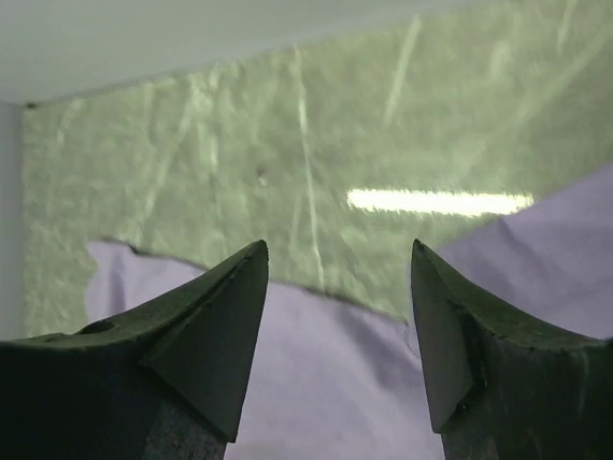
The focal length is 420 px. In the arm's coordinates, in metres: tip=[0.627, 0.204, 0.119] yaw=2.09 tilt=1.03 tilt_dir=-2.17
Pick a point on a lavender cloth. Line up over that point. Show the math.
Lavender cloth: at (336, 392)
Spot straight below the gripper: (451, 235)
Offset right in the picture ~ -0.080 m
Offset up in the picture ~ -0.108 m
Picture right, in the arm's axes = (cos(yaw), sin(yaw)) = (cos(2.09), sin(2.09)) = (-0.496, 0.868)
Picture up, in the arm's axes = (-sin(yaw), cos(yaw)) = (-0.868, -0.496)
Move = offset right * picture right + offset up * picture up = -0.080 * (-0.496, 0.868) + (-0.108) * (-0.868, -0.496) = (0.133, -0.016) m
New position = tip + move = (0.627, 0.204) + (0.133, -0.016) = (0.760, 0.188) m
Distance to move = sqrt(0.133**2 + (-0.016)**2) = 0.134 m
Lined up before moving (within 0.02 m)? 0.134 >= 0.02, so no
